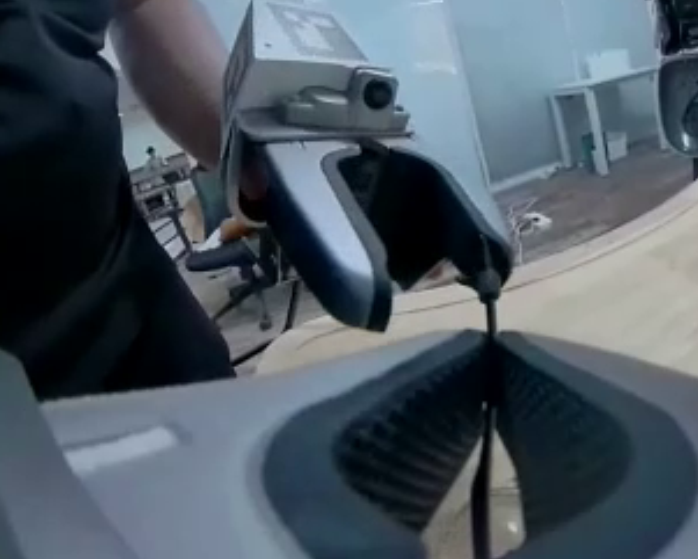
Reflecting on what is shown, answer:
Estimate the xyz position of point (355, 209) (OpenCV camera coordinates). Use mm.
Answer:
(2, -26, 136)

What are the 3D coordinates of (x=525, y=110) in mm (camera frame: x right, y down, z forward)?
(1440, -1402, 2452)

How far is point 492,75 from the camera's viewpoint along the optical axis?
2347 mm

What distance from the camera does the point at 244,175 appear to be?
18.2cm

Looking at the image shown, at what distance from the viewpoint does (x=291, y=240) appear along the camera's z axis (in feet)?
0.475

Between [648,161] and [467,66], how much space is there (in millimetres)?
1790

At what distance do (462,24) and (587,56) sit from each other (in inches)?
50.31

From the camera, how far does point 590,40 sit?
82.74 inches

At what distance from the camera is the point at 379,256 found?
120 millimetres

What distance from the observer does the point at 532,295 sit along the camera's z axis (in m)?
0.277

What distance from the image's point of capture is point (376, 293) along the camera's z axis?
113mm

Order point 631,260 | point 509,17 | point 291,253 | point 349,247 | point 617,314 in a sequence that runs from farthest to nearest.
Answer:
point 509,17 > point 631,260 > point 617,314 > point 291,253 > point 349,247

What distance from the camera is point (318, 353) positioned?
0.337m

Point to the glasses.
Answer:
(485,488)

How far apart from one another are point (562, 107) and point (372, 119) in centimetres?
310.1

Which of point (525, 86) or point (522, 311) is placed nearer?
point (522, 311)

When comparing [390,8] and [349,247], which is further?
[390,8]

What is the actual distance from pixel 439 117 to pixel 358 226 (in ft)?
9.147
